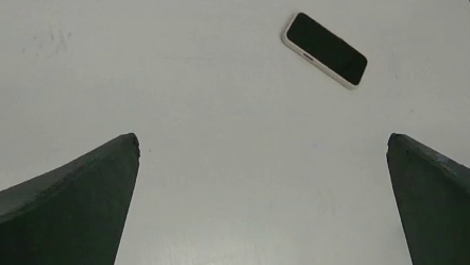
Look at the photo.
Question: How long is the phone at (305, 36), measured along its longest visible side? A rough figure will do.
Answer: ~15 cm.

